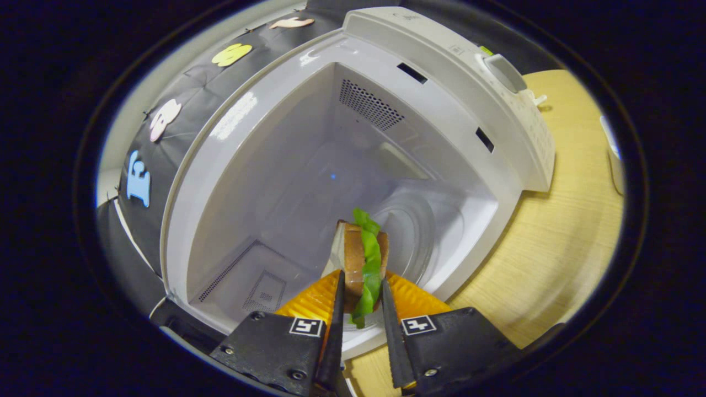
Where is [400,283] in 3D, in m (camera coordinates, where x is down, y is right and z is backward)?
(0.069, 0.036, -0.117)

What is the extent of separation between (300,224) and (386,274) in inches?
10.56

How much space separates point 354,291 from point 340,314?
0.034 meters

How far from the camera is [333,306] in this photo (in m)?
0.089

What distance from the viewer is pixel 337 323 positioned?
2.83 inches

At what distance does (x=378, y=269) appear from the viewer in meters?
0.121

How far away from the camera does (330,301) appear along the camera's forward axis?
9.5 cm

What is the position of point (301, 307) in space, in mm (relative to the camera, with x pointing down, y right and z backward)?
(72, -31, -85)

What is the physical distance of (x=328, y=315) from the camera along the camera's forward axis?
79 mm

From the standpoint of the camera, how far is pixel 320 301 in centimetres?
9.4

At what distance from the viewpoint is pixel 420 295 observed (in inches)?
3.79

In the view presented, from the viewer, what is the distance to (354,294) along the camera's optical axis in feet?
0.375

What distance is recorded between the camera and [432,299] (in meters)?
0.090

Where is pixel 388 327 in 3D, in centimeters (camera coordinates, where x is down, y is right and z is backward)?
(7.1, 1.7, -6.6)
